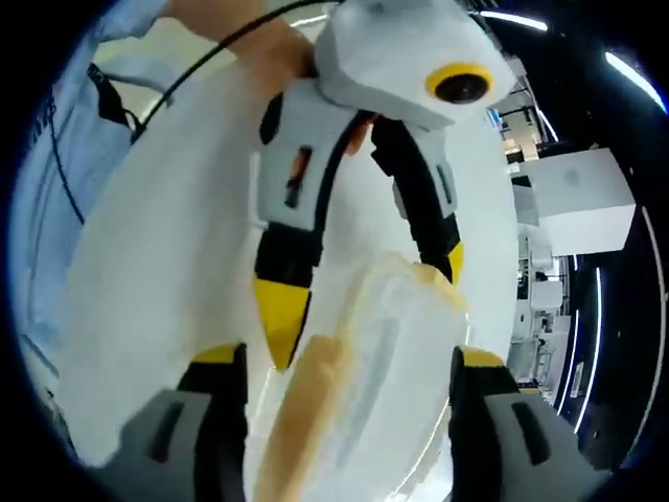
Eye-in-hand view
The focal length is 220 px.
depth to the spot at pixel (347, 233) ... 16.6 cm
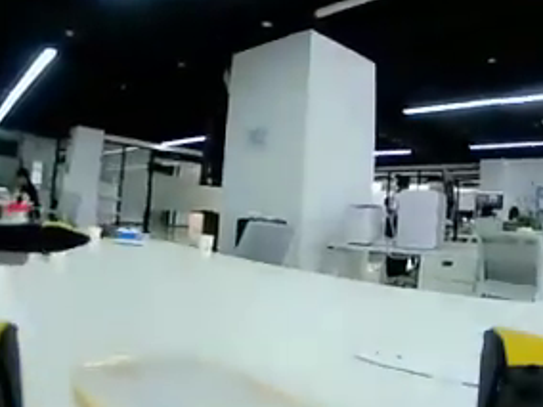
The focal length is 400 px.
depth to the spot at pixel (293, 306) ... 92.4 cm
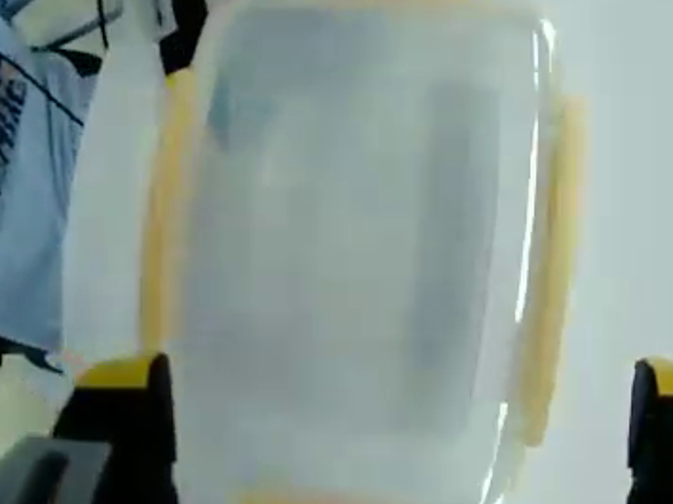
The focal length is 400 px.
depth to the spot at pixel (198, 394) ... 21.8 cm
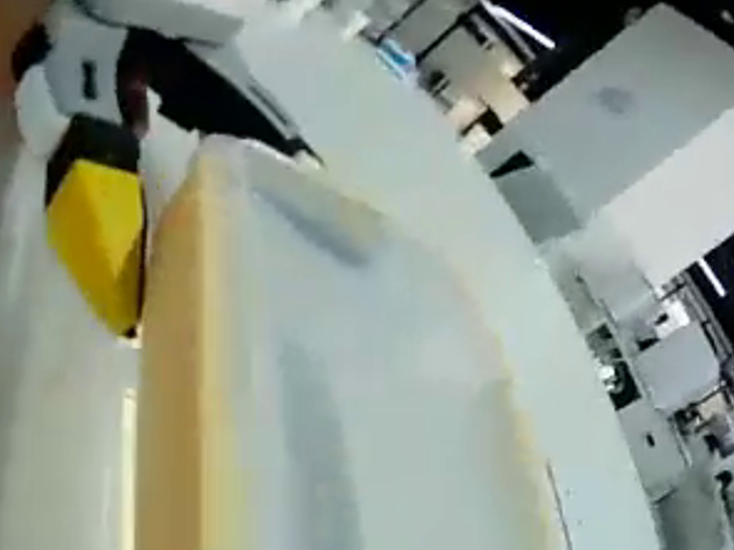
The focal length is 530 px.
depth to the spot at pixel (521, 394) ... 50.8 cm
